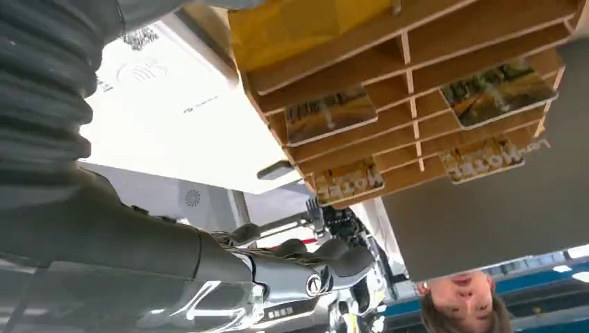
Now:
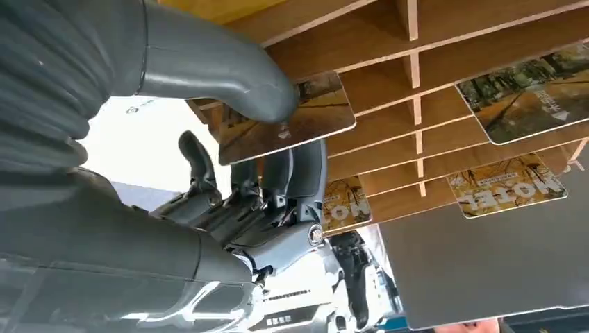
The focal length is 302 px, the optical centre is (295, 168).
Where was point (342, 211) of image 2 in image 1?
[362, 182]
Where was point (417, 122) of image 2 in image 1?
[413, 116]
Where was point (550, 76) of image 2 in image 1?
[500, 81]
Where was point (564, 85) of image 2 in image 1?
[508, 87]
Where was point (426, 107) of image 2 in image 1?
[421, 105]
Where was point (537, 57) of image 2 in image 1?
[492, 68]
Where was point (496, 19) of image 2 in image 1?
[462, 47]
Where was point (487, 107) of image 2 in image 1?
[460, 103]
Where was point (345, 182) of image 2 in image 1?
[363, 161]
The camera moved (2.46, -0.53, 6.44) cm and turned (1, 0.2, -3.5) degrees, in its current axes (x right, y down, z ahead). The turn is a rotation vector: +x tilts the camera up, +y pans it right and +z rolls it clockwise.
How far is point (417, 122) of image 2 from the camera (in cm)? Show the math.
In image 1: (413, 116)
Lens distortion: small
Without the rotation = (413, 116) rotated by (-1, -0.2, 3.5) degrees = (414, 129)
Shift in y = 129 - 122 = 7 px, too small to triangulate
Depth ~ 15.9 cm
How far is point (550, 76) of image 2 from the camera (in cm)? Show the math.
In image 1: (500, 81)
Lens distortion: small
Without the rotation = (500, 81) rotated by (-1, -0.2, 3.5) degrees = (502, 99)
Shift in x = 502 - 550 = -48 px
Pixels from centre = 502 - 295 = 207 px
Depth = (focal length * move right - pixels from centre * move ahead) / shift = (302 * 2.46 - 207 * 6.44) / (-48) = (742.92 - 1333.08) / (-48) = -590.16 / (-48) = 12.3 cm
